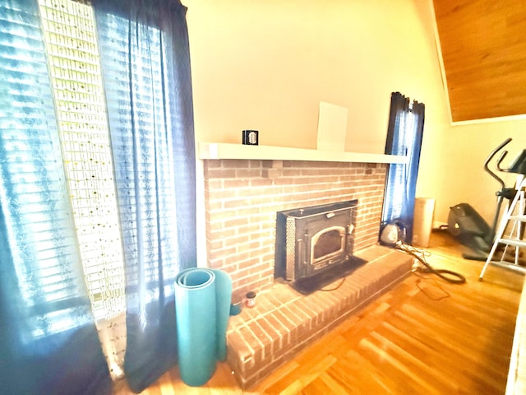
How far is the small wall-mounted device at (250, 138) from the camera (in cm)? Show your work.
Edge pixels: (241, 137), (258, 137)
True size ≈ 10.1 cm
Size in pixels = 258 − 241 = 17 px
Focal length ≈ 200 px
Distance from the camera = focal length × true size ÷ size in pixels = 200 × 10.1 ÷ 17 = 118.8 cm
